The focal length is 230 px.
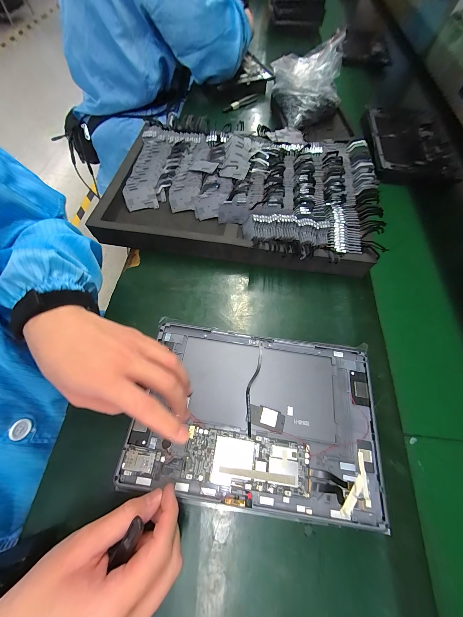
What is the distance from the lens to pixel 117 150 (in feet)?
2.127

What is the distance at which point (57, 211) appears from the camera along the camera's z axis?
11.00 inches

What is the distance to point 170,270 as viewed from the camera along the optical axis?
35.5cm

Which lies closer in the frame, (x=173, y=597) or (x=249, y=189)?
(x=173, y=597)

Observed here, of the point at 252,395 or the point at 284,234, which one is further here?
the point at 284,234

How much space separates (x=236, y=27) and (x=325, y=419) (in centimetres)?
77.7

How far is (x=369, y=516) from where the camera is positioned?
207 millimetres

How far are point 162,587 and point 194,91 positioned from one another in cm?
93.6

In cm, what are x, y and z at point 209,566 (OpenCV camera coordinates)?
(-2.0, 24.0, 20.9)

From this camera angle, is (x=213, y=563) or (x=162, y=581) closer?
(x=162, y=581)

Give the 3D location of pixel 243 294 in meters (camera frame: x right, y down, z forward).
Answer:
(0.018, -0.020, 0.339)

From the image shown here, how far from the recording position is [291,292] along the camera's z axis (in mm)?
345

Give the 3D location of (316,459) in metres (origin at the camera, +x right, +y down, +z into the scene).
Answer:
(0.086, 0.151, 0.226)

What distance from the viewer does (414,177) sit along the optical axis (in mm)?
493

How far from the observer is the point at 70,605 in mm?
137

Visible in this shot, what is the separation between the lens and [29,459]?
0.246 meters

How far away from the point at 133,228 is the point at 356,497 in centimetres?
41.9

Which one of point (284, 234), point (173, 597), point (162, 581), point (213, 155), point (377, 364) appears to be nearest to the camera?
point (162, 581)

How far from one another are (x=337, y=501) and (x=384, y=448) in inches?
3.50

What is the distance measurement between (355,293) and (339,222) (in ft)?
0.358

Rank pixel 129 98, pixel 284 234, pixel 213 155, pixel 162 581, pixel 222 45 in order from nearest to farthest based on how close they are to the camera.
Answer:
pixel 162 581
pixel 284 234
pixel 213 155
pixel 222 45
pixel 129 98

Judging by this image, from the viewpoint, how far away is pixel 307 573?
0.211 meters

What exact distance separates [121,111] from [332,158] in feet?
1.856
